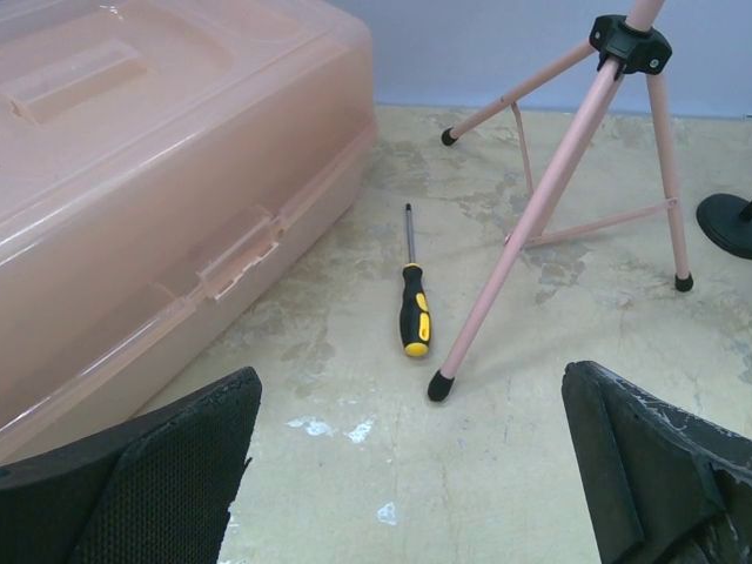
### tool tip to the pink tripod leg seen at x=592, y=111, distance please
Report lengths in inches. Roughly is fine. Digits only.
12

